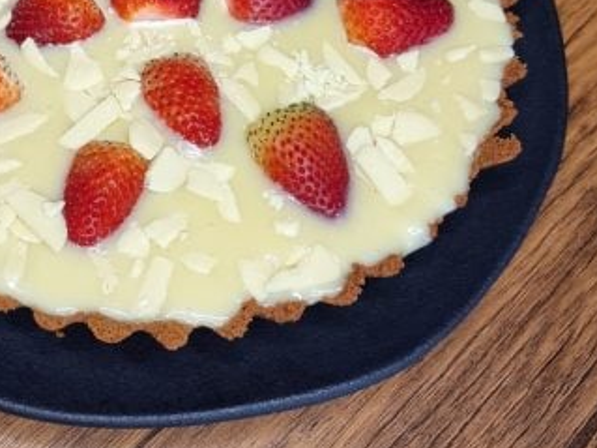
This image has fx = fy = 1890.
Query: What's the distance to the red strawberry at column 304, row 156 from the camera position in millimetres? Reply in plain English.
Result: Roughly 635 millimetres.
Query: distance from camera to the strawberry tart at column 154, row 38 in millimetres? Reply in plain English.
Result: Somewhere near 671 millimetres.
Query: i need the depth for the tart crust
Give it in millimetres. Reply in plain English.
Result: 613 millimetres from the camera.
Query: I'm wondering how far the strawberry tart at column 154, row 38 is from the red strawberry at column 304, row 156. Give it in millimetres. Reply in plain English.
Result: It's about 74 millimetres.
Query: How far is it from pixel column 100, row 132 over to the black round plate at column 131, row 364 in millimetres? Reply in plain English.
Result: Estimated: 82 millimetres.
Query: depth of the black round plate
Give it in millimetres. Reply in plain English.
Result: I'd estimate 609 millimetres.
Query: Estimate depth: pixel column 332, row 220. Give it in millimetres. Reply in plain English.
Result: Roughly 632 millimetres.
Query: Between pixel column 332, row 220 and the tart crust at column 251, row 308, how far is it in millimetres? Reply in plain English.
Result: 43 millimetres or so.
